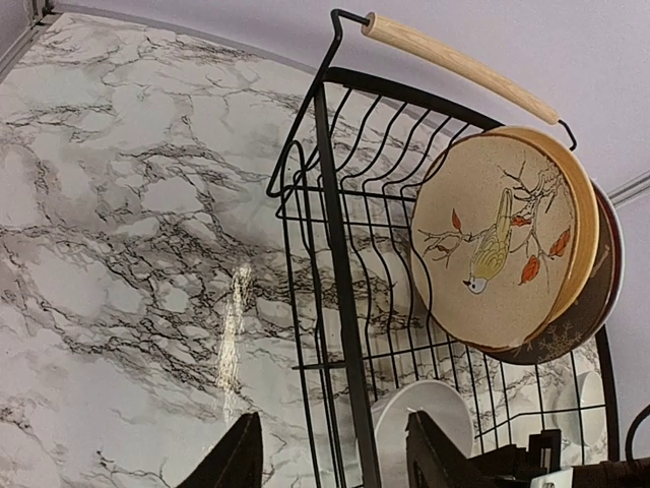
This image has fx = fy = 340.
measured fingertip distance to the tan bird plate at pixel (495,223) - 0.25 m.
the bowl at pixel (434,397) left-right relation to gripper - Right.
